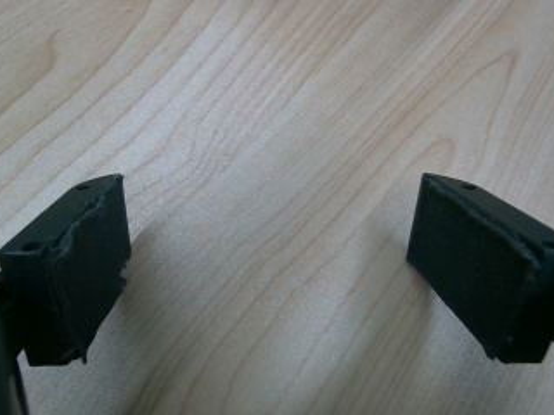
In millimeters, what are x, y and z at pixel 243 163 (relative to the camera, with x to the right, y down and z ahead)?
(-11, -13, 113)

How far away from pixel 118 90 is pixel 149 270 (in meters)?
0.064

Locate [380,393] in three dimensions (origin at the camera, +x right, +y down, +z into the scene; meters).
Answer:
(0.024, 0.044, 0.090)

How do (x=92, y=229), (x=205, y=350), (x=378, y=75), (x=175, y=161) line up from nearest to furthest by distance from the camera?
(x=92, y=229), (x=205, y=350), (x=175, y=161), (x=378, y=75)

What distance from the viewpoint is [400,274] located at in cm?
10.3

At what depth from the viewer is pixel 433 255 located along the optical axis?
8.7 centimetres

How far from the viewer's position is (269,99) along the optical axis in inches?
4.90

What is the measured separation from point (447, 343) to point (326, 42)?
0.105 meters

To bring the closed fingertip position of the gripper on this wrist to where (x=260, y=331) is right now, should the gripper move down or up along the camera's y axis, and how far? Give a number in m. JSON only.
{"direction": "down", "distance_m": 0.029}

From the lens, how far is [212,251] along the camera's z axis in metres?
0.101

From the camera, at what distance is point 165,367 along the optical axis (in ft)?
0.289

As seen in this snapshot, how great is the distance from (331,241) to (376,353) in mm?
30

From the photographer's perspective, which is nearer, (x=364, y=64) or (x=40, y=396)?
(x=40, y=396)

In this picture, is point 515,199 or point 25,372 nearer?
point 25,372

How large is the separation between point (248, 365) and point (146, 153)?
0.068m

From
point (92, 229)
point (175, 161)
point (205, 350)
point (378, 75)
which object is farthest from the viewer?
point (378, 75)

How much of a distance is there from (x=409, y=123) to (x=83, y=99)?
107 millimetres

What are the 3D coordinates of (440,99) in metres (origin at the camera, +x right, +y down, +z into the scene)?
(0.054, -0.036, 0.130)

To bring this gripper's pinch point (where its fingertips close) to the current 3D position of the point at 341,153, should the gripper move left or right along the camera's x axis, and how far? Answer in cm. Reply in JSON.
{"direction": "right", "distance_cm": 2.0}

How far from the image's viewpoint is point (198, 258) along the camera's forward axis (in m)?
0.100

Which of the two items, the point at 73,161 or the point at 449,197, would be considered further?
the point at 73,161

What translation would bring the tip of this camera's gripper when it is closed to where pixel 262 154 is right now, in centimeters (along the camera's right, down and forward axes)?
(-0.5, -1.8, 0.3)

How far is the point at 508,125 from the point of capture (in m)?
0.128

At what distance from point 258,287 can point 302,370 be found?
0.022 meters

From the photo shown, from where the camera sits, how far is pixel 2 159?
10.7cm

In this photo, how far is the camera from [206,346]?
91 mm

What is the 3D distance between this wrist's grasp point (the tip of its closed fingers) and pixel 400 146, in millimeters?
45
